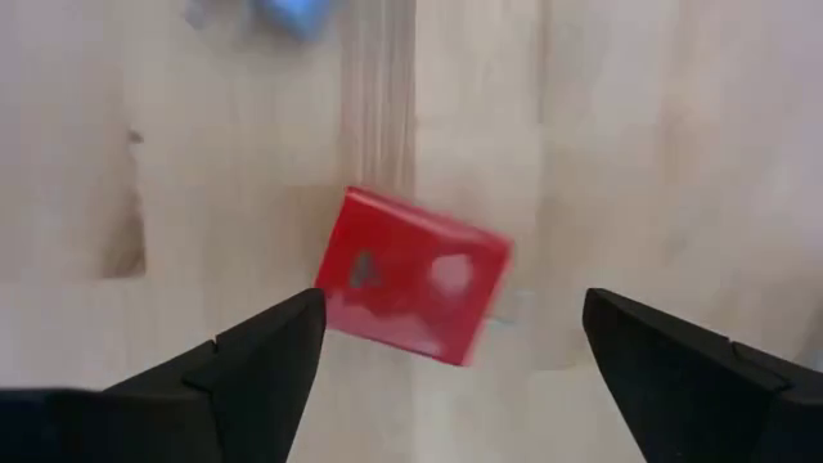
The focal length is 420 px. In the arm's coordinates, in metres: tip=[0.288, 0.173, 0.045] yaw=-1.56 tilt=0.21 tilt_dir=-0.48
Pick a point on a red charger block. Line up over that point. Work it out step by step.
Red charger block: at (413, 265)
Going straight down, the gripper lands at: (440, 280)
Error right in the picture ~ -0.009 m
Error up in the picture ~ 0.005 m
Picture right, in the arm's axes = (cos(yaw), sin(yaw)) = (cos(-1.56), sin(-1.56)) = (0.011, -1.000)
Picture up, in the arm's axes = (-sin(yaw), cos(yaw)) = (1.000, 0.011)
Move = error right * picture right + error up * picture up = -0.009 * (0.011, -1.000) + 0.005 * (1.000, 0.011) = (0.005, 0.009) m
New position = tip + move = (0.288, 0.173) + (0.005, 0.009) = (0.293, 0.182) m
Distance to move = sqrt(0.005**2 + 0.009**2) = 0.010 m
Already lined up (within 0.02 m)? 0.010 < 0.02, so yes
